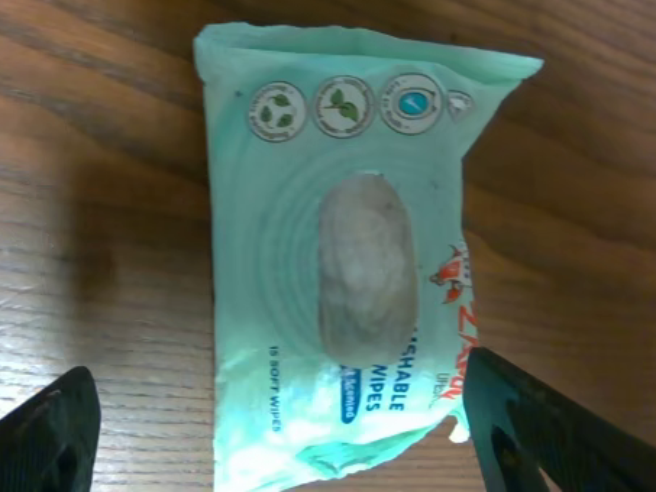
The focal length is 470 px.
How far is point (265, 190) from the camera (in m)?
0.110
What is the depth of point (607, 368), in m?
0.181
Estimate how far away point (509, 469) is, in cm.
8.2
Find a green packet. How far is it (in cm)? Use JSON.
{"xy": [338, 103], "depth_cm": 10.8}
